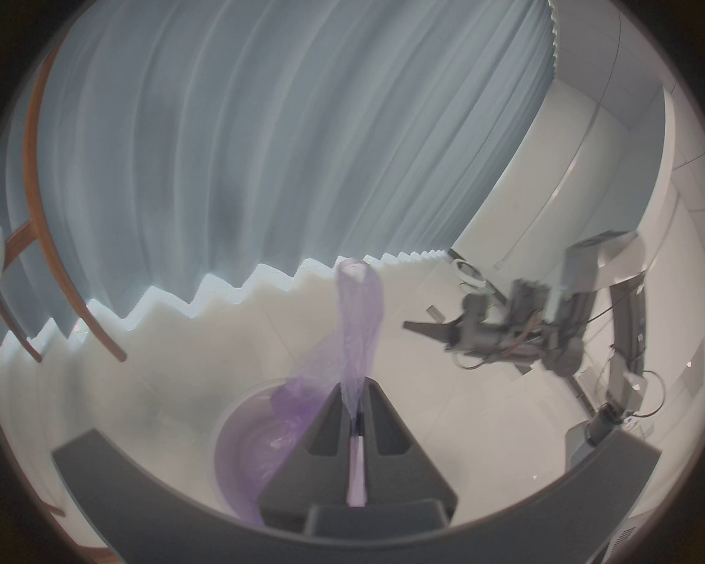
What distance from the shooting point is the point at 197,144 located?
25.0 centimetres

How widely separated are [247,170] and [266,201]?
0.13 m

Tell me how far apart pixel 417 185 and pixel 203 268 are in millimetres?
943

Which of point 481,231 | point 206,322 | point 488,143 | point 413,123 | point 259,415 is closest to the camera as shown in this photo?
point 259,415

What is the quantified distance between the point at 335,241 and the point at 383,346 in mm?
455

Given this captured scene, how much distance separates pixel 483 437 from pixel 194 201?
117.9 centimetres

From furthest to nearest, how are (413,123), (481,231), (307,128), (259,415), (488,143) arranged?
1. (481,231)
2. (488,143)
3. (413,123)
4. (307,128)
5. (259,415)

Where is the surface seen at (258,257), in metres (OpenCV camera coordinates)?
(-0.317, -0.086, 0.606)

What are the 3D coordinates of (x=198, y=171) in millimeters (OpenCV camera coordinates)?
(-320, -230, 292)

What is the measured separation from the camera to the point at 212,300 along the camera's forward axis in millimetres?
515

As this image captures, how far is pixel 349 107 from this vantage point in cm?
35.9

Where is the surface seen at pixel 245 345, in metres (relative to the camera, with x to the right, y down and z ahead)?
(-0.295, 0.175, 0.470)

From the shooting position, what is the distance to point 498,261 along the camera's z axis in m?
1.71

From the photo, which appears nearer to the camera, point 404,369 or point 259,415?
point 259,415

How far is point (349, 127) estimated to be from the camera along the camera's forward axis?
0.39 m

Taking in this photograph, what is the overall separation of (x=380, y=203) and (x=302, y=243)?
1.289ft

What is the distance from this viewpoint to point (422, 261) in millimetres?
1502

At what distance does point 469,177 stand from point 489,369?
119.8 centimetres

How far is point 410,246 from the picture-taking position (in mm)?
1309

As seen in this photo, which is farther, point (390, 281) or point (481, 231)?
point (481, 231)

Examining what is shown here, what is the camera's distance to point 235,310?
533 mm

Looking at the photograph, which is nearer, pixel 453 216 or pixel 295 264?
pixel 295 264

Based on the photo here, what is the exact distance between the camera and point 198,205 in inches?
13.74
